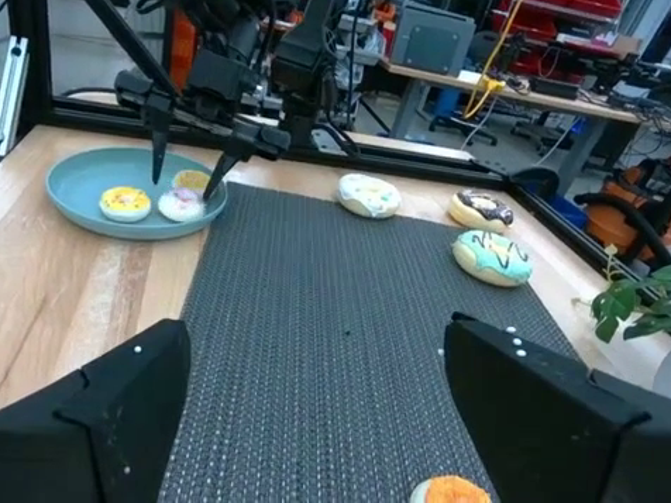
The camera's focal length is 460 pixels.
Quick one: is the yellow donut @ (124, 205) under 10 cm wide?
yes

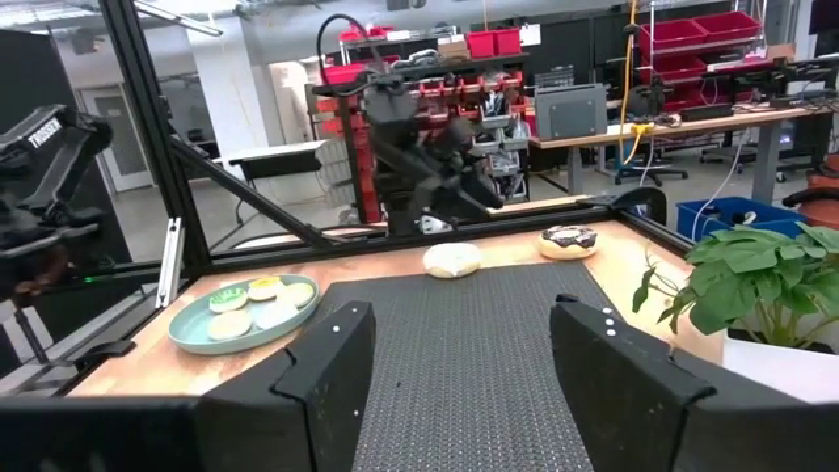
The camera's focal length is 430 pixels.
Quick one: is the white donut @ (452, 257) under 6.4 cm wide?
no

